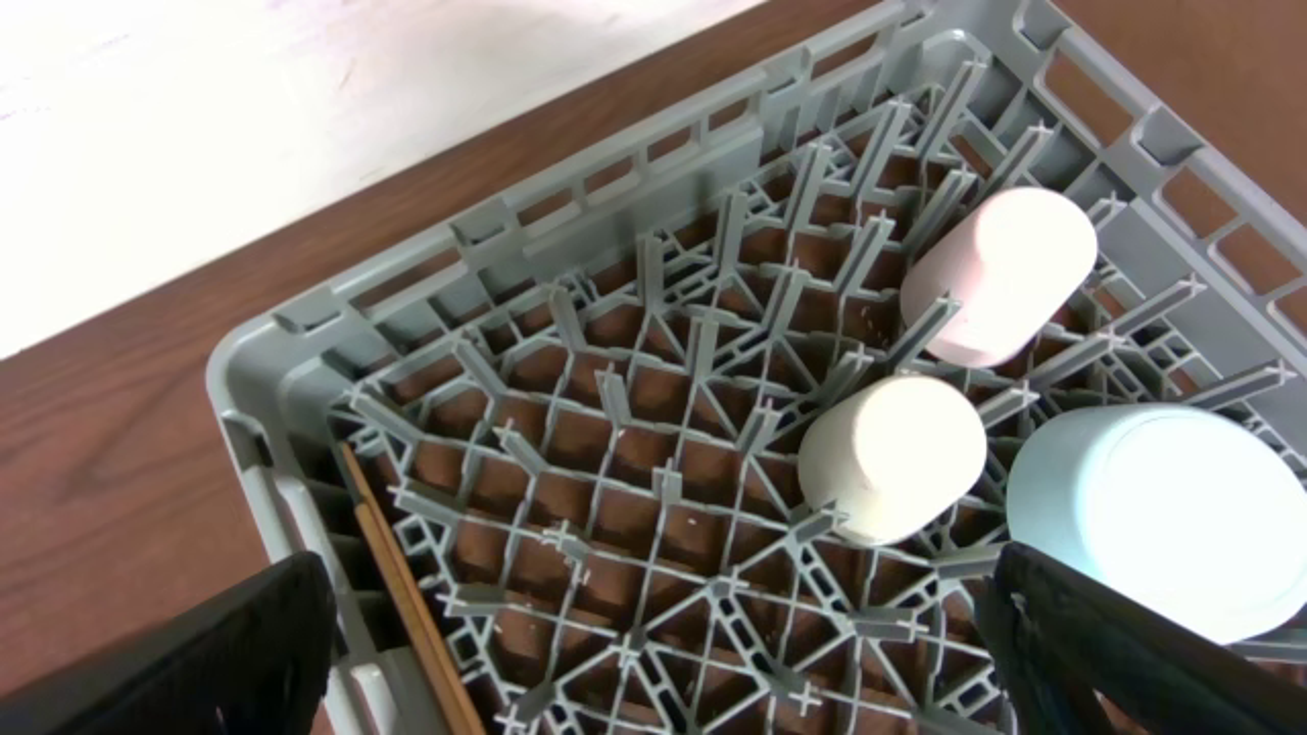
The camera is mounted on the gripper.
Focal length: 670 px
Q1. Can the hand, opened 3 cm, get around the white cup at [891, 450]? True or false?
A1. false

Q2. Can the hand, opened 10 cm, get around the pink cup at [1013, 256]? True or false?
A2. true

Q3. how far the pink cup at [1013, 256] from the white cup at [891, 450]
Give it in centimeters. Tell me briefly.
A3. Best guess: 11.6 cm.

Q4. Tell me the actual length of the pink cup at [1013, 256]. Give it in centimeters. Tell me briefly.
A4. Roughly 10.1 cm.

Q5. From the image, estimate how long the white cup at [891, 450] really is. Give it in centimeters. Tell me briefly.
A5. Best guess, 8.7 cm.

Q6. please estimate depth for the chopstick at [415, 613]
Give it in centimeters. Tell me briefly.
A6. 33.9 cm, roughly.

